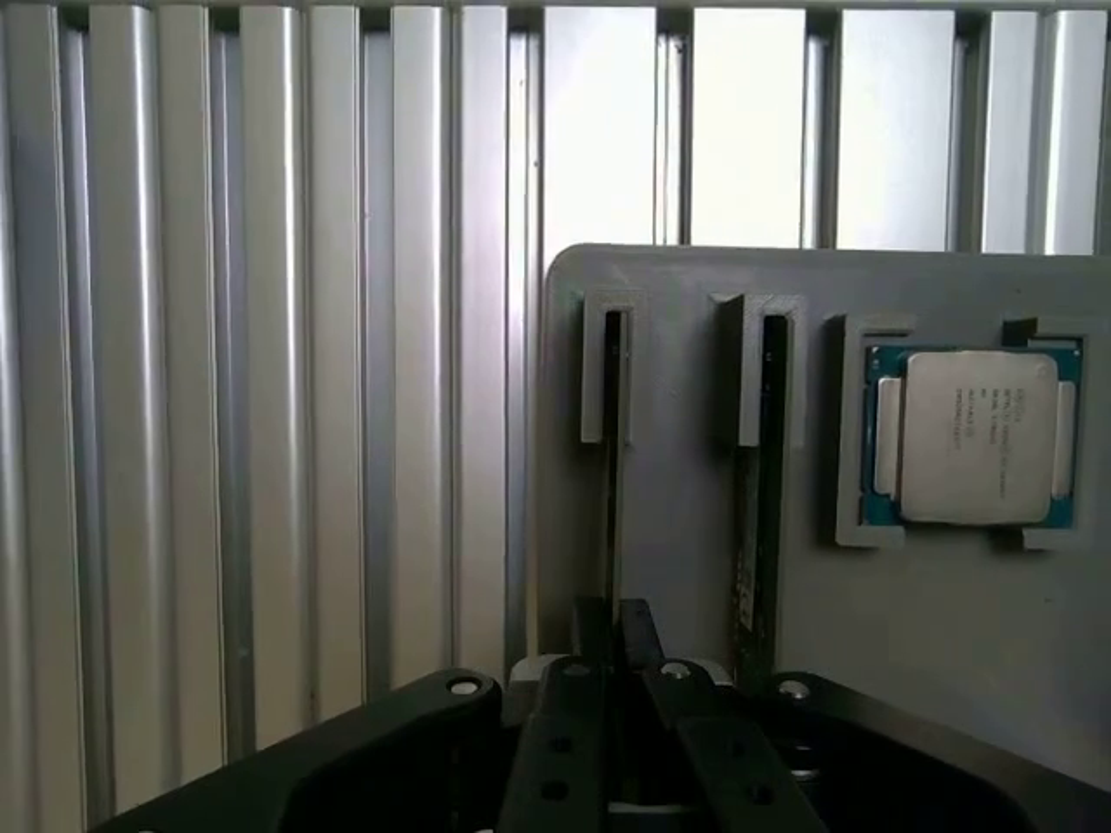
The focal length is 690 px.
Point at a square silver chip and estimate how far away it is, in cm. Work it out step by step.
Pixel: (978, 406)
Opposite edges: (974, 525), (982, 351)
Size in pixels = √((982 - 974)² + (525 - 351)²) = 174 px
Real size ≈ 4.2 cm
Depth = focal length · real size / size in pixels = 690 · 4.2 / 174 = 16.7 cm
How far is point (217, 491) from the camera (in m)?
0.19
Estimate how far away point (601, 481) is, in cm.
18.0
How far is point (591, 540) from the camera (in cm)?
18.2
